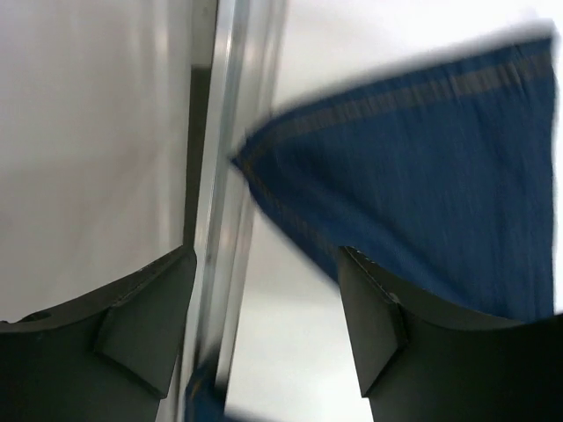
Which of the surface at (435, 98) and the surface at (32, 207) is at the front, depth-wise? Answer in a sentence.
The surface at (435, 98) is closer to the camera.
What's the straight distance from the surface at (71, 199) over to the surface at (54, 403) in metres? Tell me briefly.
Roughly 0.173 m in a straight line.
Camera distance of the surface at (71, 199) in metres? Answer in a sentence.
That's 0.206 m.
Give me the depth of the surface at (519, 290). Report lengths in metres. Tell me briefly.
Roughly 0.180 m from the viewpoint.
